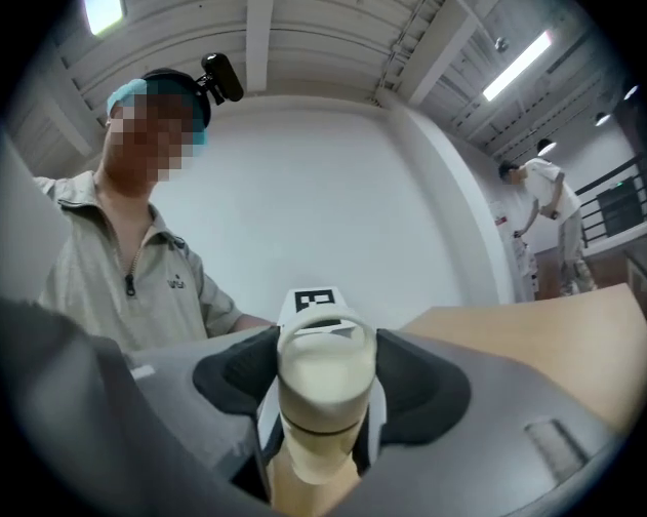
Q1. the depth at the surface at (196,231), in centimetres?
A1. 63.9cm.

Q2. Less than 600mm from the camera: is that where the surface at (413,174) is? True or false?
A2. False.

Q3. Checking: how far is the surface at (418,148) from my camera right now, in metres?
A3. 1.045m.

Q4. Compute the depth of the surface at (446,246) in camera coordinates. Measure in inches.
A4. 40.1in.

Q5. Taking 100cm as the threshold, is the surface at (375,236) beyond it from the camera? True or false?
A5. False.

